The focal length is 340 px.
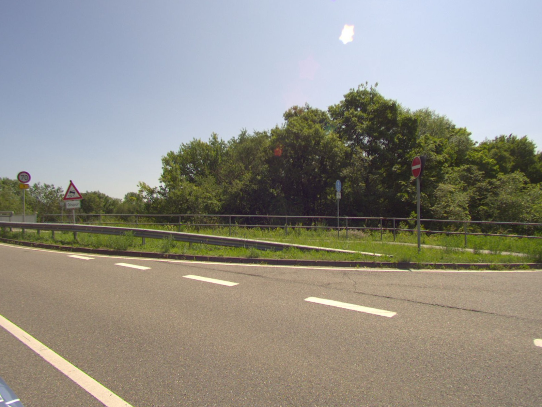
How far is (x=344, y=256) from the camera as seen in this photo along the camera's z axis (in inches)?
372

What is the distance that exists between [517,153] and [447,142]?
14.8 metres

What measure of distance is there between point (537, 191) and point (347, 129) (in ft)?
59.7

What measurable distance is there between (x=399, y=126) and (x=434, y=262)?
2257cm

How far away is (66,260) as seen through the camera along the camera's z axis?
10.0 m

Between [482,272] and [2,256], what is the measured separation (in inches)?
564

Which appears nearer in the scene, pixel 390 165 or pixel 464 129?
pixel 390 165

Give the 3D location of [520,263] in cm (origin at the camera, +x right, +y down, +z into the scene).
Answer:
(647, 152, 917)

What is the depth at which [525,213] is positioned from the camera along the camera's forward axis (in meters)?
27.6

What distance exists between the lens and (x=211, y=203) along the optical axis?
27.2 m

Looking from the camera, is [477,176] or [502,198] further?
[477,176]

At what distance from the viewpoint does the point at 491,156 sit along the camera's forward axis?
34296mm

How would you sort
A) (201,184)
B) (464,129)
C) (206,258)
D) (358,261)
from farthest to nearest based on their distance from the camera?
(464,129) → (201,184) → (206,258) → (358,261)

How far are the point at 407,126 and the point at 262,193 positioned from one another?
1347 centimetres

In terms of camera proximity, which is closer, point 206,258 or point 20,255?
point 206,258

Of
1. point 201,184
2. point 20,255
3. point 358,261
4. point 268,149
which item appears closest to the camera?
point 358,261

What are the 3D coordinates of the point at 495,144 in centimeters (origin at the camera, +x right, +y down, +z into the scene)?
(2459, -630, 3866)

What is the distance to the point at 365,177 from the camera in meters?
25.7

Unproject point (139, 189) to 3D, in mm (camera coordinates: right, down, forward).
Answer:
(-14071, -1457, 35655)

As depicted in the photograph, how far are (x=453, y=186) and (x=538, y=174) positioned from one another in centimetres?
2059

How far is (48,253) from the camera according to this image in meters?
11.8

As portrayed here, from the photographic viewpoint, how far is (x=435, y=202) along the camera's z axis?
81.4ft

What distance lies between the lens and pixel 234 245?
35.3 feet
